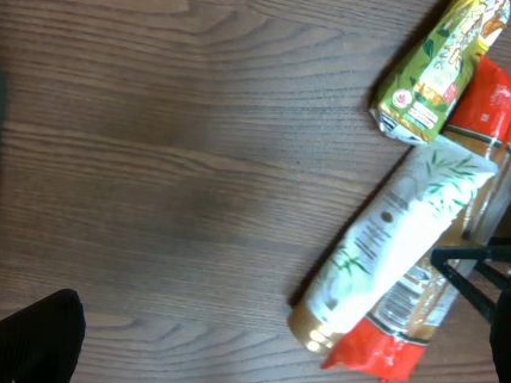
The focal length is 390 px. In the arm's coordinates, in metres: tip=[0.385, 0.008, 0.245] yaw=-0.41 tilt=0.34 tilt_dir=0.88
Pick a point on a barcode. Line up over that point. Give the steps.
Barcode: at (408, 291)
Where the gripper would land: (252, 176)
Gap right in the image ≈ 0.130 m
Gap up in the image ≈ -0.092 m
Image right, in the arm's axes = (cos(yaw), sin(yaw)) = (cos(-0.41), sin(-0.41)) = (0.917, -0.399)
Image up, in the arm's axes = (-sin(yaw), cos(yaw)) = (0.399, 0.917)
Move = gap right × image right + gap up × image up = 0.130 × (0.917, -0.399) + (-0.092) × (0.399, 0.917) = (0.083, -0.136) m
Goal = tip + move = (0.385, 0.008) + (0.083, -0.136) = (0.468, -0.128) m
Length of the move = √(0.083² + (-0.136)²) = 0.159 m
Lined up already (within 0.02 m)? 0.159 ≥ 0.02, so no
